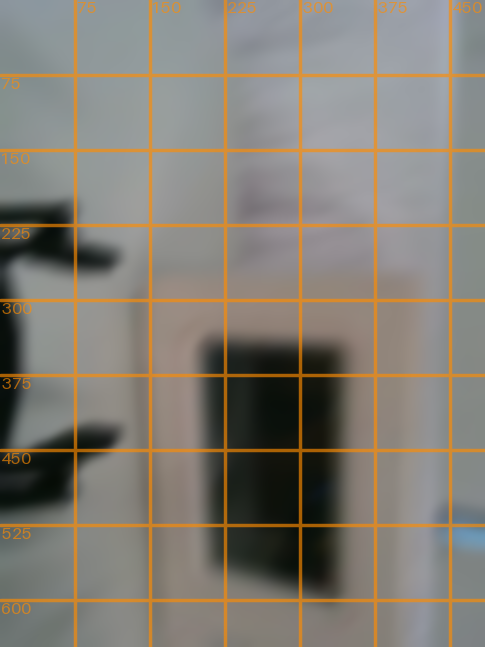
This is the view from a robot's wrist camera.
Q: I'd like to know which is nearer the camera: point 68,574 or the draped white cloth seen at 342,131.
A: point 68,574
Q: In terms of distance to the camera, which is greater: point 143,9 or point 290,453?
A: point 143,9
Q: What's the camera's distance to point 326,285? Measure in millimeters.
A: approx. 296 mm
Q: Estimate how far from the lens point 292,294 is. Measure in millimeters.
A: approx. 307 mm
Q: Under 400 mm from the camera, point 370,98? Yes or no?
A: no
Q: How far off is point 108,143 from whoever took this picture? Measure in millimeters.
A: approx. 352 mm
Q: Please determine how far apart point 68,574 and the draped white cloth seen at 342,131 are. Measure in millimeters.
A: approx. 657 mm
